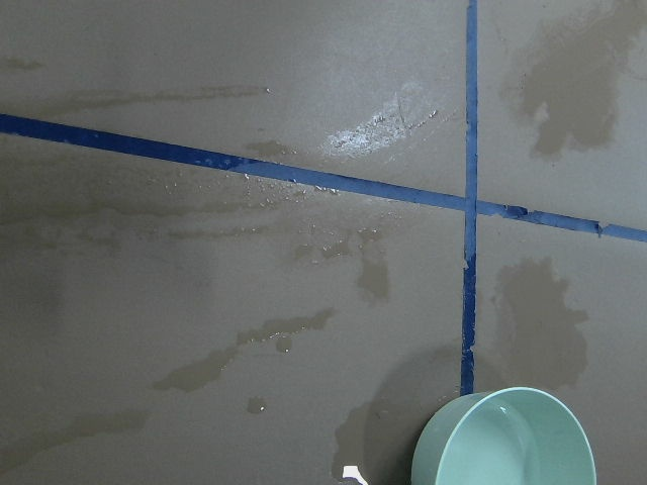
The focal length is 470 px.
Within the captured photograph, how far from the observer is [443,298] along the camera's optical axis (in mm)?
324

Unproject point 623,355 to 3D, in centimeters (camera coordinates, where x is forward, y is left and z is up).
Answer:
(37.3, -23.9, -8.8)

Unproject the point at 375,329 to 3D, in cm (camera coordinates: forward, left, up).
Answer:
(30.3, -3.3, -5.5)

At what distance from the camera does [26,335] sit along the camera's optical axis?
0.777ft

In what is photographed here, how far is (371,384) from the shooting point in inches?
11.71

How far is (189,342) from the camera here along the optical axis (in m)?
0.264

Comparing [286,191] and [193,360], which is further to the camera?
[286,191]

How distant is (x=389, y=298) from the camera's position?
0.310 m

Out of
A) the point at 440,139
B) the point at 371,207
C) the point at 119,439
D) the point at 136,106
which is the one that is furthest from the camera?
the point at 440,139

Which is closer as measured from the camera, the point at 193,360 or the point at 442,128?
the point at 193,360

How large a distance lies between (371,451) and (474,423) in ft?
0.241

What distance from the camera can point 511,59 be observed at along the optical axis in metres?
0.372

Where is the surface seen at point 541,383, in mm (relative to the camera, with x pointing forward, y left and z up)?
(343, -159, -101)

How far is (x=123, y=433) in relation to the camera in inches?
9.71

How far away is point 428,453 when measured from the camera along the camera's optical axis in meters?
0.278

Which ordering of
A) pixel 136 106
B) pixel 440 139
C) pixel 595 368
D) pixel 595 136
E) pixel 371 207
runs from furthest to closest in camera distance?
pixel 595 136 → pixel 595 368 → pixel 440 139 → pixel 371 207 → pixel 136 106

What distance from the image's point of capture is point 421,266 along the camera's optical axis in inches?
12.62

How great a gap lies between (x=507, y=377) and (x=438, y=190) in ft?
0.465

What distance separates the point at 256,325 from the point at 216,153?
0.347ft

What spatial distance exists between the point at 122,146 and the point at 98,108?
0.024m

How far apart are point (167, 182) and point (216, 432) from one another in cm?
14.4

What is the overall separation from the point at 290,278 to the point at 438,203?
4.75 inches

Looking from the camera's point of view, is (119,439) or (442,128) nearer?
(119,439)
